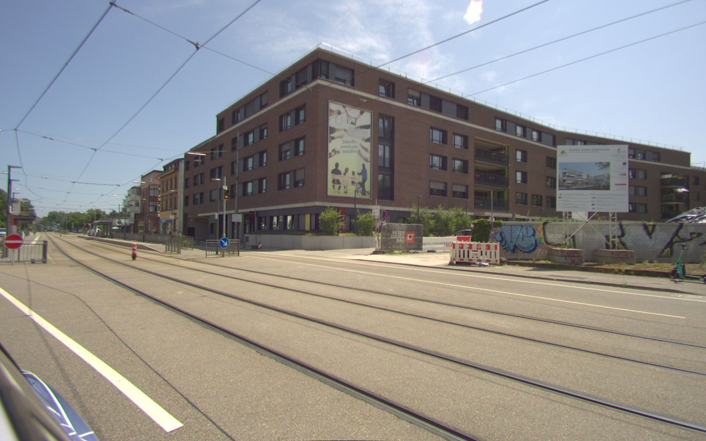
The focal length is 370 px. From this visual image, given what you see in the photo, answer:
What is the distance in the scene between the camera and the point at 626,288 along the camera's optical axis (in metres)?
11.4

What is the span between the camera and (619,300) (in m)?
8.73

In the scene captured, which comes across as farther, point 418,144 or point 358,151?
point 418,144

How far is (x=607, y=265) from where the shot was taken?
15.1m

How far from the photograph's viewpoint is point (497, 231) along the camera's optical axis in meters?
18.6

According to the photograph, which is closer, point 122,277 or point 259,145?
point 122,277

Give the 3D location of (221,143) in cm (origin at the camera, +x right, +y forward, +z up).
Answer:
(-1706, 4964, 994)

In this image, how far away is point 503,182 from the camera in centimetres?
4797

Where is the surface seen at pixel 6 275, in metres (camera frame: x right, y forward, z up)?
(-10.81, 11.63, -1.73)

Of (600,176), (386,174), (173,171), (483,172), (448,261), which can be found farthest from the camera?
(173,171)

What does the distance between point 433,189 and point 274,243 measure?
1833cm

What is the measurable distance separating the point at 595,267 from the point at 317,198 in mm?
21669

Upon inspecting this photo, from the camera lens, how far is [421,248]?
1035 inches

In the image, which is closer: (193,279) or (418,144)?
(193,279)

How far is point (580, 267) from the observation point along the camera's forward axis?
1514cm

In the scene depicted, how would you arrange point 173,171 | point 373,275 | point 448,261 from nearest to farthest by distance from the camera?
point 373,275, point 448,261, point 173,171

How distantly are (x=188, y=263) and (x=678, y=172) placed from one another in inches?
3381

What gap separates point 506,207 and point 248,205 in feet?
109

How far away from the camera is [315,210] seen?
32.0m

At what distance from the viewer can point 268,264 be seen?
1692cm

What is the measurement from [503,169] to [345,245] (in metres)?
29.6

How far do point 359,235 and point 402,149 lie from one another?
1120 cm

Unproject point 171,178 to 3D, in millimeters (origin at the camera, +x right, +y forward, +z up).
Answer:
(-32957, 68896, 7385)
